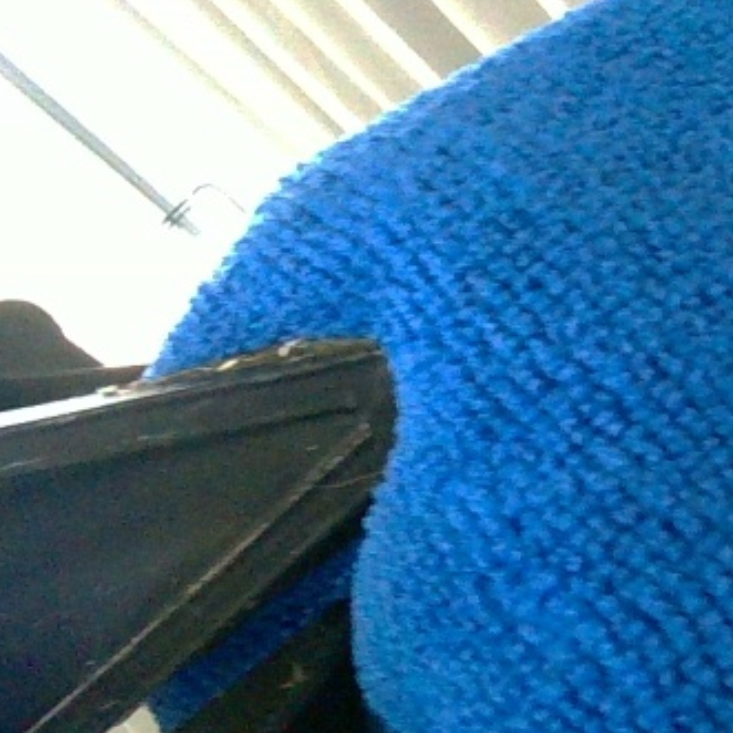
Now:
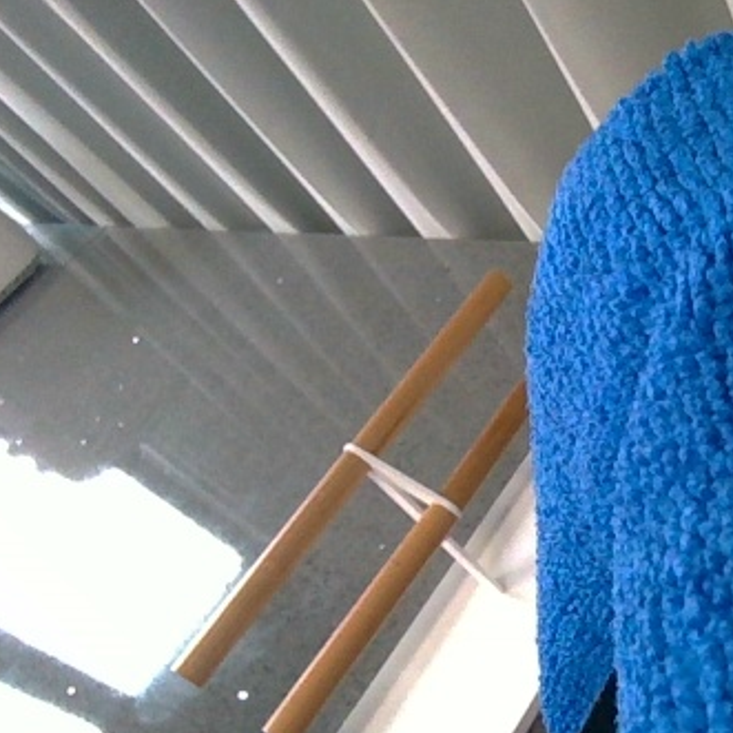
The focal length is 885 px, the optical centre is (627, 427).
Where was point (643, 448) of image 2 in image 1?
moved
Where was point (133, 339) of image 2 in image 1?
hidden
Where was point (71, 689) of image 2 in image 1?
hidden
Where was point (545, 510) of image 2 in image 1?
moved
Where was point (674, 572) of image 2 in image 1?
moved
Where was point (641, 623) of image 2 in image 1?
moved
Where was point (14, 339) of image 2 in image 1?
hidden
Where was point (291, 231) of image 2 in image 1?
hidden
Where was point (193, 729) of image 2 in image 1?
out of view
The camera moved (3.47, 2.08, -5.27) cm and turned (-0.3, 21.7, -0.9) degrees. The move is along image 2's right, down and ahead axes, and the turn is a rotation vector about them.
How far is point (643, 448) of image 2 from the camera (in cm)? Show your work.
Match in image 1: it moved, so can't triangulate
Depth: about 7.0 cm
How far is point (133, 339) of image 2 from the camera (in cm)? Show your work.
Match in image 1: hidden, so can't triangulate
Depth: about 96.8 cm
